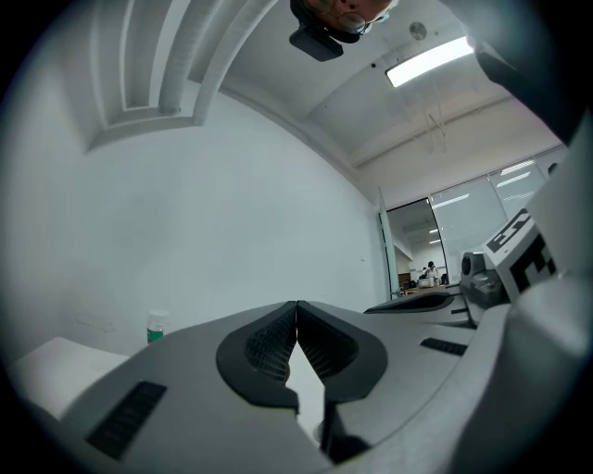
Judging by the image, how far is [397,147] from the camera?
2.16 metres

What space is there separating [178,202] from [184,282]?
356 mm

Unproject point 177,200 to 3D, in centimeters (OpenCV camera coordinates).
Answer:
(-54.1, -15.7, 51.1)

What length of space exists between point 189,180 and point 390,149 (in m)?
3.30

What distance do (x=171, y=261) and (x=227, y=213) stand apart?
1.120 ft

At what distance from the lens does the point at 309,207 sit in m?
1.11

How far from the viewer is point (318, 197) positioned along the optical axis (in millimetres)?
1224

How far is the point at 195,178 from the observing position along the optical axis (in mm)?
581

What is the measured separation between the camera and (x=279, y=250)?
821 mm

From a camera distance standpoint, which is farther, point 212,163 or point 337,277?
point 337,277

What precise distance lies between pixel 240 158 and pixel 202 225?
1.605ft

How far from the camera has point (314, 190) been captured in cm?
121.6

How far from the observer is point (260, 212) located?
0.80m

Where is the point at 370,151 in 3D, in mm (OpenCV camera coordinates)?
(1453, -1668, 2358)

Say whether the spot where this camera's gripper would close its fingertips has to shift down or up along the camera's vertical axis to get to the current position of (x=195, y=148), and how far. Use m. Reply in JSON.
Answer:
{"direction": "up", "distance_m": 0.530}

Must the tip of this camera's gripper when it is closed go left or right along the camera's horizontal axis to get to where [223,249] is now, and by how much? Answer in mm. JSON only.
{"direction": "left", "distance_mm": 353}

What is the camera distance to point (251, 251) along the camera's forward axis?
0.71m

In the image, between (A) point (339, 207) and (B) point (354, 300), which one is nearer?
(B) point (354, 300)

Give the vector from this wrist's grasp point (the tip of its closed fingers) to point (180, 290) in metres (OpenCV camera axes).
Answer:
(-0.481, 0.171, 0.338)

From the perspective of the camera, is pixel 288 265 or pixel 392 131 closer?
pixel 288 265

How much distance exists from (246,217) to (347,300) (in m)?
1.12

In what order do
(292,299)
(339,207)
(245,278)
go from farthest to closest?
(339,207) > (292,299) > (245,278)

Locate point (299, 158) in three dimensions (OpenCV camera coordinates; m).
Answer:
(0.025, -0.702, 1.191)

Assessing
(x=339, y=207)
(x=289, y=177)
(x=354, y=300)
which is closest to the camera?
(x=289, y=177)

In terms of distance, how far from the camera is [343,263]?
1252mm

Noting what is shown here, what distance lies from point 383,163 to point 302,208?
2.51m

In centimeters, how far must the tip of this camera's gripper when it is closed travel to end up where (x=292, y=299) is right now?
76.6
